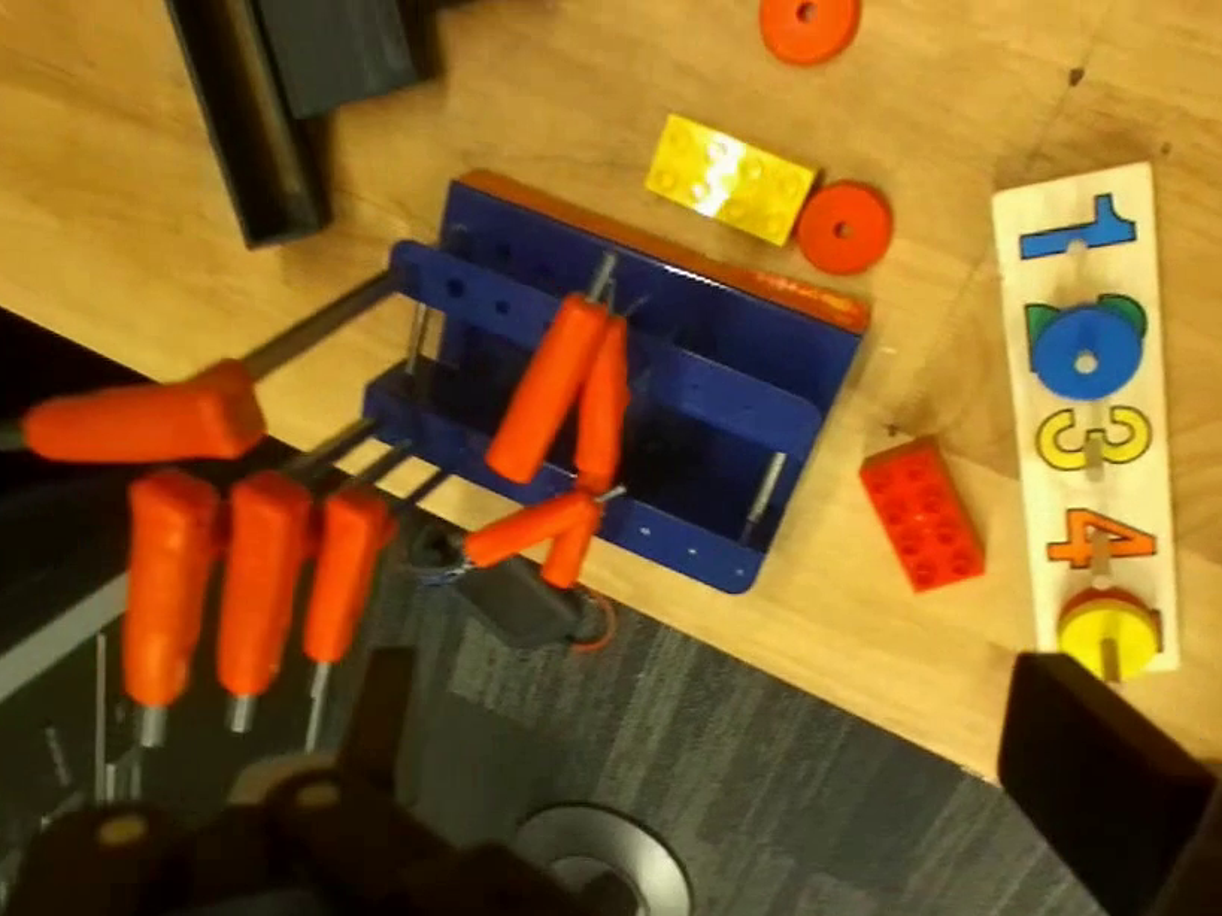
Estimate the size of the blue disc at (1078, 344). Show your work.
Real span ≈ 3.7 cm
Edges: (1055, 321), (1121, 387)
Span in the image = √((1121 - 1055)² + (387 - 321)²) = 93 px
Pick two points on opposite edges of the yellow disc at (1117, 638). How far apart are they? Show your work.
Real span ≈ 3.8 cm
Edges: (1073, 608), (1149, 661)
Span in the image = √((1149 - 1073)² + (661 - 608)²) = 93 px
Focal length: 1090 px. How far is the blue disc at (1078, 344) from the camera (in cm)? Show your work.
Distance from the camera = focal length · real span / span in the image = 1090 · 3.7 / 93 = 43.4 cm
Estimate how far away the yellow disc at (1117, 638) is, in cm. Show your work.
Distance from the camera = focal length · real span / span in the image = 1090 · 3.8 / 93 = 44.5 cm
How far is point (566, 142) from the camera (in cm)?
49.0
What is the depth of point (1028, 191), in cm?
41.7
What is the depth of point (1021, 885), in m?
1.628
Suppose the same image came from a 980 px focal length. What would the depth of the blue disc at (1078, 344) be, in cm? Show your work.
Distance from the camera = focal length · real span / span in the image = 980 · 3.7 / 93 = 39.0 cm
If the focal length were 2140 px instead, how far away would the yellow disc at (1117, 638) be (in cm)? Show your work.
Distance from the camera = focal length · real span / span in the image = 2140 · 3.8 / 93 = 87.4 cm
